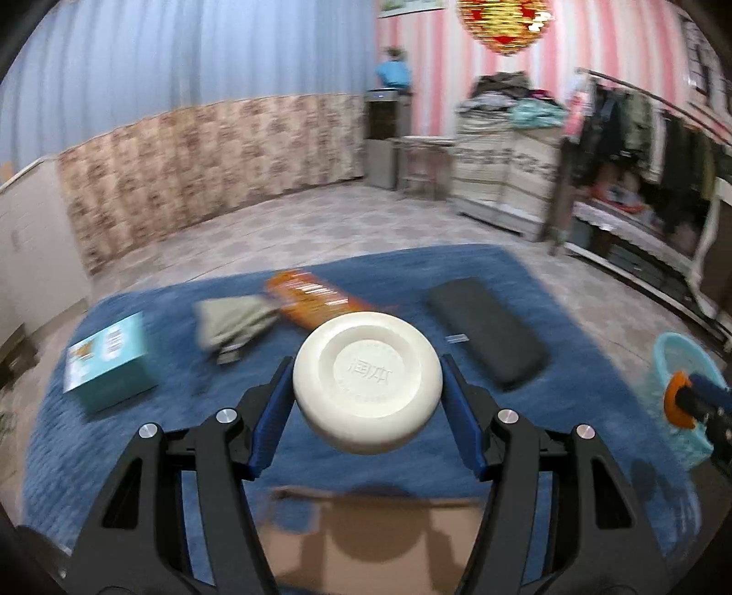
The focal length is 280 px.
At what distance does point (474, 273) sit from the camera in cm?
37.6

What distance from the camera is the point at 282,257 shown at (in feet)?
4.913

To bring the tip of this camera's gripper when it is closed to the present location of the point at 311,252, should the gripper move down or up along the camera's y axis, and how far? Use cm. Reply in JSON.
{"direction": "up", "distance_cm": 25.4}

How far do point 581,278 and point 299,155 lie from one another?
8.208ft

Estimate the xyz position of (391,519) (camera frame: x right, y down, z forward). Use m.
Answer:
(0.017, 0.151, 0.143)

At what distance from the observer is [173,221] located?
70.70 inches

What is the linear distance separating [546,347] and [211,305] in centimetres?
37.1

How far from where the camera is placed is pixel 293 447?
0.625 feet

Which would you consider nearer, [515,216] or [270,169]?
[515,216]

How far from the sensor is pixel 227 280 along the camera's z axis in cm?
35.7

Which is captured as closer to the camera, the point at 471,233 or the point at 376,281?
the point at 376,281

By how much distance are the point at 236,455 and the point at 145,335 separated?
31.4 cm

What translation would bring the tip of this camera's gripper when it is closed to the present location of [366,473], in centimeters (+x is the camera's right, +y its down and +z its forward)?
(0.0, 9.7, 4.5)

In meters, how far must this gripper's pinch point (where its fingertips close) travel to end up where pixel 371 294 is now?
0.214

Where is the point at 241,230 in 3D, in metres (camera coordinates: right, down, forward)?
(-0.878, -0.432, 1.831)

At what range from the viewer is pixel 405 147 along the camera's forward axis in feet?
7.724

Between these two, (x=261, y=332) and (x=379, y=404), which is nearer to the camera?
(x=379, y=404)

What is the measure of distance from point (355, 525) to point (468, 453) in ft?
0.438

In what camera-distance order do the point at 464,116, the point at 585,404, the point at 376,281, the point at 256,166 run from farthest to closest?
the point at 256,166
the point at 464,116
the point at 376,281
the point at 585,404

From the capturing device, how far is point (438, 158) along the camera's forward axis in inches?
89.82

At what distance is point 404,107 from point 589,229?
195.0cm

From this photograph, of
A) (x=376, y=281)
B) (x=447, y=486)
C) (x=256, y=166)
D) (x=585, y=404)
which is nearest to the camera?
(x=447, y=486)

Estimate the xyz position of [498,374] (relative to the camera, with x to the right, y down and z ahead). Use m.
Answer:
(0.123, 0.076, 0.234)

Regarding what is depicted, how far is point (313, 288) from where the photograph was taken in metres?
0.314

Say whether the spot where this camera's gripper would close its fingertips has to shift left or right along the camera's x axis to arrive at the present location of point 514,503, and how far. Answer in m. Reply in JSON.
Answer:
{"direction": "right", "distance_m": 0.032}

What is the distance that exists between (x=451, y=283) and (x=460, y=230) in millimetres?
1659

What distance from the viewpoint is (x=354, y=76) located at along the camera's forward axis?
2244 mm
